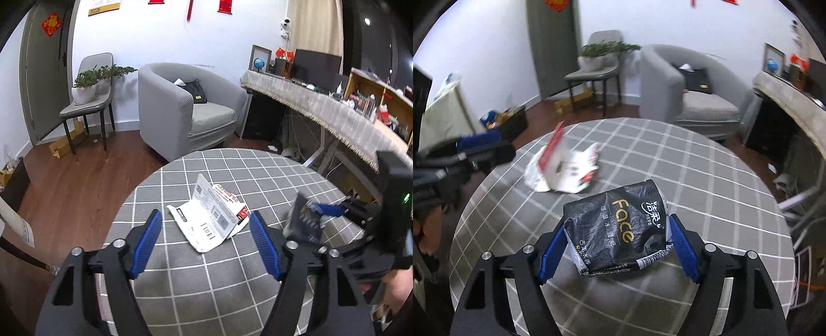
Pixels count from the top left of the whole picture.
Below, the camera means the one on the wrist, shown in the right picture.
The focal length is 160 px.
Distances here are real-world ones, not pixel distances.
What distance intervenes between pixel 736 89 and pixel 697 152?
0.979m

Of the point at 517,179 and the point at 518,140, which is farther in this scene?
the point at 518,140

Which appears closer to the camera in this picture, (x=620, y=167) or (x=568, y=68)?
(x=620, y=167)

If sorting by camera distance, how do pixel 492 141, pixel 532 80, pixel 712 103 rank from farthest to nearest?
pixel 532 80 > pixel 712 103 > pixel 492 141

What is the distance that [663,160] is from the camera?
209 mm

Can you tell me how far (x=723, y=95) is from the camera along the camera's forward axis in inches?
33.56

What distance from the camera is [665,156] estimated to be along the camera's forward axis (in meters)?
0.214

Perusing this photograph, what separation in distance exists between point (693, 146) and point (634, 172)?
11.3cm

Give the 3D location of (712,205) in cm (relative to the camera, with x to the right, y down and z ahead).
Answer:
(10.6, 3.6, 15.7)

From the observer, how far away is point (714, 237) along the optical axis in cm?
13.1

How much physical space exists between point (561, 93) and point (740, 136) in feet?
7.777

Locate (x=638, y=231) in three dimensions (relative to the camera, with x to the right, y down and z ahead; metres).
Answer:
(0.013, 0.037, 0.098)

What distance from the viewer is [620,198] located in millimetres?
111

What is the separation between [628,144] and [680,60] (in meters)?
1.193

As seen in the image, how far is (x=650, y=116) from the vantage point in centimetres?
93.0

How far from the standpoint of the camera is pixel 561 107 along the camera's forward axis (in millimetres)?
1455

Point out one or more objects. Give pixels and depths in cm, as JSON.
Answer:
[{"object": "round grey checked table", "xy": [696, 181], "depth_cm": 18.2}, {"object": "black tissue wrapper", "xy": [616, 227], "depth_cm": 10.0}]

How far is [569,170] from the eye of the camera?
203 mm
